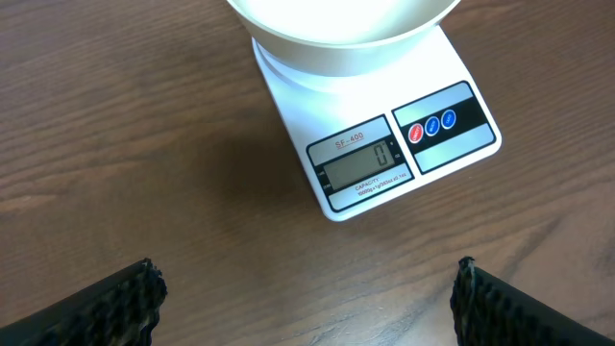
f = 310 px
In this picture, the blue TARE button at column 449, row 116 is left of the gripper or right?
Right
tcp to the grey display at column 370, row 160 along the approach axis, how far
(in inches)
5.8 inches
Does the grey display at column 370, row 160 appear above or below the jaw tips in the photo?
Above
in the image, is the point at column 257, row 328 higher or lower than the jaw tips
Lower
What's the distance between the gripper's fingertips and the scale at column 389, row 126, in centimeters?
17.3 centimeters
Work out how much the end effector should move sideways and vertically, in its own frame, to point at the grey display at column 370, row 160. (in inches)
Right: 1.8 inches, down: 0.9 inches
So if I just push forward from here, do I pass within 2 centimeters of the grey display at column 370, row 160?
No
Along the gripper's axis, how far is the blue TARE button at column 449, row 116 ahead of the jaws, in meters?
0.167 meters
